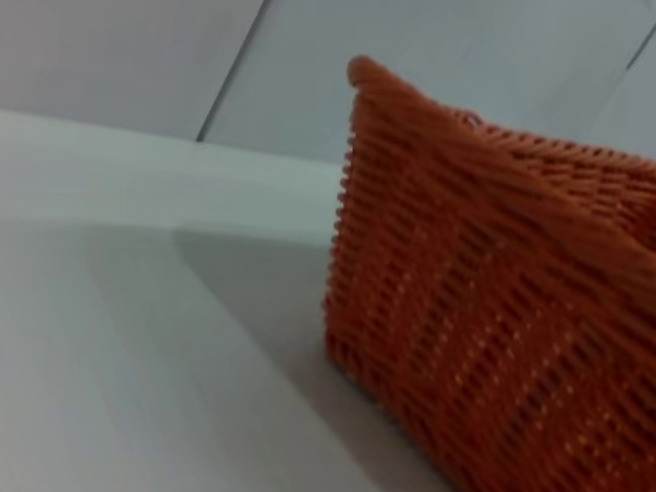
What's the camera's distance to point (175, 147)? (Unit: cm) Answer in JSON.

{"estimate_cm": 44.5}

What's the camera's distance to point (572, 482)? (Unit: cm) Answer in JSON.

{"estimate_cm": 25.4}

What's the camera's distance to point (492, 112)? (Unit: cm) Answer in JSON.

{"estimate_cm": 58.5}

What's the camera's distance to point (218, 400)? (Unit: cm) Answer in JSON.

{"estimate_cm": 27.2}

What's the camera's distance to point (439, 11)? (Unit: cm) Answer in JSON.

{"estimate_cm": 50.4}

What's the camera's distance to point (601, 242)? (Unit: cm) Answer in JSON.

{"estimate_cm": 23.3}

